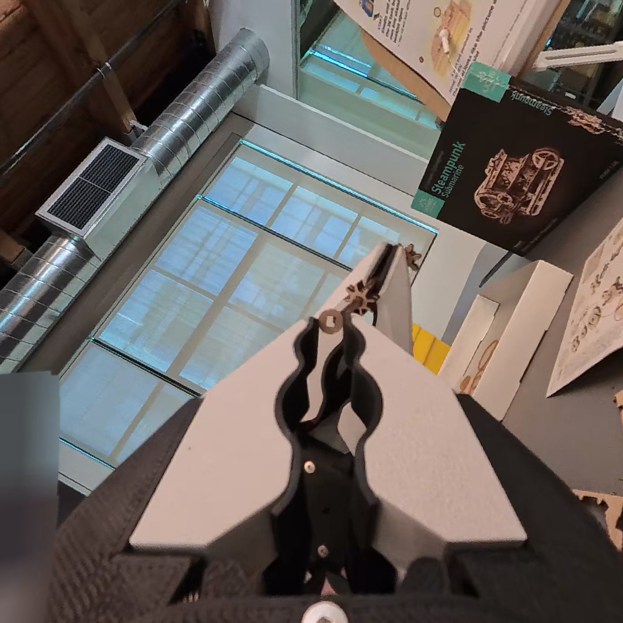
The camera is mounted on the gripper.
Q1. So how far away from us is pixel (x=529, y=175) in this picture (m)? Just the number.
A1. 0.43

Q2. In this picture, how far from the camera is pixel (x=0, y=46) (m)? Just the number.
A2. 2.55

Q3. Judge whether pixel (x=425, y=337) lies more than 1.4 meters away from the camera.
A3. Nope.

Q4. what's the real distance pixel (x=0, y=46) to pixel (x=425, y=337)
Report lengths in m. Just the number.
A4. 3.16

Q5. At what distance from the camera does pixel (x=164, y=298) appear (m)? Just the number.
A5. 3.39

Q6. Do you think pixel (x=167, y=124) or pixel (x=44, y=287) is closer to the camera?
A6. pixel (x=44, y=287)

